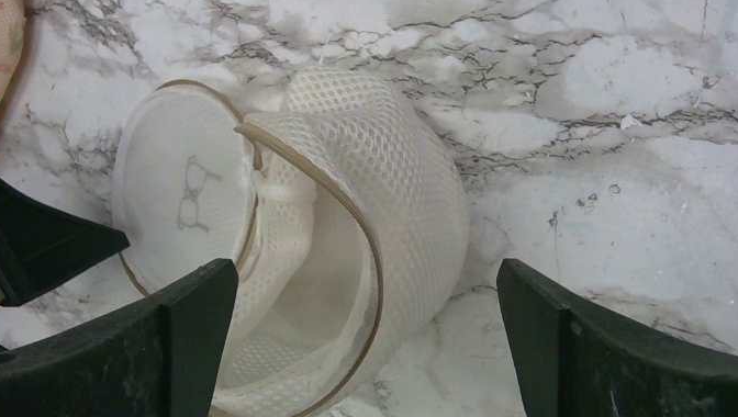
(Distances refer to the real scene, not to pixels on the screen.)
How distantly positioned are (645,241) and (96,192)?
407mm

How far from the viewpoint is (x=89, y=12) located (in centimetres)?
40.7

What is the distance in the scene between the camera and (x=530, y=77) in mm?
273

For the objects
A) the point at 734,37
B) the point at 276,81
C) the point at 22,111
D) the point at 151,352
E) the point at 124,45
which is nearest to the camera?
the point at 151,352

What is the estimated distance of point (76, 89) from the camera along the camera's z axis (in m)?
0.41

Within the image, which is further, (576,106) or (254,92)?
(254,92)

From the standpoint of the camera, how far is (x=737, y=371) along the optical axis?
6.1cm

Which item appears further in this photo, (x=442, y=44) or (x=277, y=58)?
(x=277, y=58)

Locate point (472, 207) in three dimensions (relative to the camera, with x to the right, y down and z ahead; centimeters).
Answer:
(6.2, 0.0, 28.4)

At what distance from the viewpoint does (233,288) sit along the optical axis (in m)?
0.15

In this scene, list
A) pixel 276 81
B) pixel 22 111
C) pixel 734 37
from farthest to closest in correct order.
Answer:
1. pixel 22 111
2. pixel 276 81
3. pixel 734 37

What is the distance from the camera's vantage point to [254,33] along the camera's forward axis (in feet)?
1.13

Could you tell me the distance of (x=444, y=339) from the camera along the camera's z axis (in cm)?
29.0

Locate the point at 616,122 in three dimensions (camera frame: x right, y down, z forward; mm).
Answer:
(136, -47, 256)

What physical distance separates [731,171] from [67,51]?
1.629ft

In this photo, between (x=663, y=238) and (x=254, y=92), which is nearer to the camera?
(x=663, y=238)

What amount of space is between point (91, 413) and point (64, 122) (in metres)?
0.42

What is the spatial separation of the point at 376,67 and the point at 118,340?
10.09 inches

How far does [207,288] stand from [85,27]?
0.39 metres

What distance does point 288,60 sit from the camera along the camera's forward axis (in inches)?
13.15

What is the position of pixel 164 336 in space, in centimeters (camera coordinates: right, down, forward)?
(-4.4, 2.7, 10.2)

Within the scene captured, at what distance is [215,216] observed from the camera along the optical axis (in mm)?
349

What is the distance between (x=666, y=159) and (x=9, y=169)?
0.53 meters
